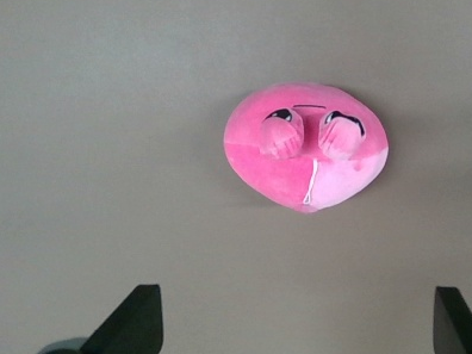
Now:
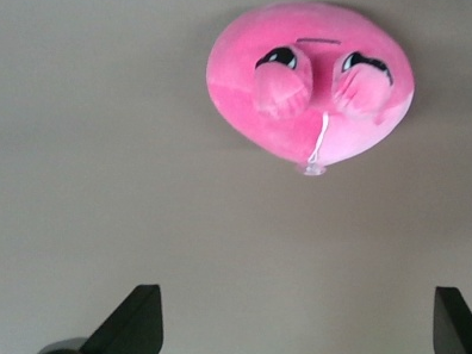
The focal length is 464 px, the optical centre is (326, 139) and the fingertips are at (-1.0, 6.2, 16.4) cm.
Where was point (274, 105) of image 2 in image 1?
[275, 147]
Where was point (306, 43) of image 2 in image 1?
[300, 108]
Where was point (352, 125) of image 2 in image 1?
[336, 168]
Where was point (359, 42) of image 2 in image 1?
[340, 107]
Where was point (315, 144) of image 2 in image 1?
[308, 187]
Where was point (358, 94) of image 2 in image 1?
[336, 138]
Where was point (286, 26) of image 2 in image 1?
[285, 96]
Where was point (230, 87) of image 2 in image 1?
[242, 144]
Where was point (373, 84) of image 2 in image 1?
[348, 130]
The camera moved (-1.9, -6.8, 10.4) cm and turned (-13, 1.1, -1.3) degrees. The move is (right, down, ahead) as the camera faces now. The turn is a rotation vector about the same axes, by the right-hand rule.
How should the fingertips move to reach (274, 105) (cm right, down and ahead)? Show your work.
In image 1: (275, 147)
Lens distortion: small
Without the rotation = (275, 147) rotated by (13, -1.1, 1.3) degrees = (266, 39)
Shift in y = 39 - 105 = -66 px
Pixels from centre = 39 - 139 = -100 px
Depth = (focal length * move down - pixels from centre * move ahead) / shift = (464 * (-6.8) - (-100) * 10.4) / (-66) = (-3155.2 - (-1040)) / (-66) = -2115.2 / (-66) = 32.0 cm
Right of the camera = (x - centre x) * depth / focal length = (274 - 326) * 32.0 / 464 = -3.6 cm
Down from the camera = (y - centre y) * depth / focal length = (105 - 139) * 32.0 / 464 = -2.3 cm
From the fingertips = (right, down, depth) - fingertips = (-3.6, -2.3, 32.0) - (-1.0, 6.2, 16.4) = (-2.6, -8.5, 15.6) cm
Would closing now pinch that exact spot? no
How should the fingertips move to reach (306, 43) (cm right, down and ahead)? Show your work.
In image 1: (300, 108)
Lens distortion: small
Without the rotation = (300, 108) rotated by (13, -1.1, 1.3) degrees = (292, -2)
Shift in y = -2 - 43 = -45 px
Pixels from centre = -2 - 139 = -141 px
Depth = (focal length * move down - pixels from centre * move ahead) / shift = (464 * (-6.8) - (-141) * 10.4) / (-45) = (-3155.2 - (-1466.4)) / (-45) = -1688.8 / (-45) = 37.5 cm
Right of the camera = (x - centre x) * depth / focal length = (306 - 326) * 37.5 / 464 = -1.6 cm
Down from the camera = (y - centre y) * depth / focal length = (43 - 139) * 37.5 / 464 = -7.8 cm
From the fingertips = (right, down, depth) - fingertips = (-1.6, -7.8, 37.5) - (-1.0, 6.2, 16.4) = (-0.6, -14.0, 21.1) cm
Would closing now pinch that exact spot? no
